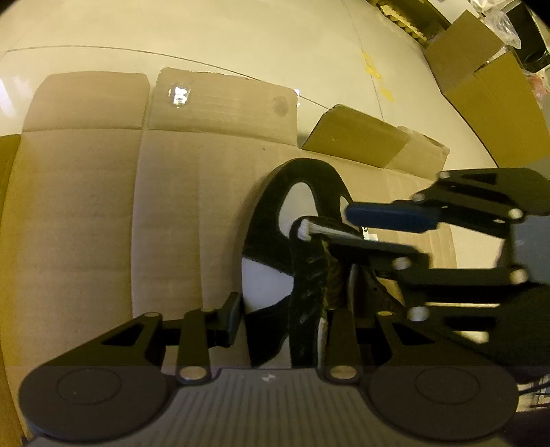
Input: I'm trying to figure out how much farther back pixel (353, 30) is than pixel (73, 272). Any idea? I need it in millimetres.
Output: 312
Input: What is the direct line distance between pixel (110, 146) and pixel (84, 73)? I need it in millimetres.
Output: 102
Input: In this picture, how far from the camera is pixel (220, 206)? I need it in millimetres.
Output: 202
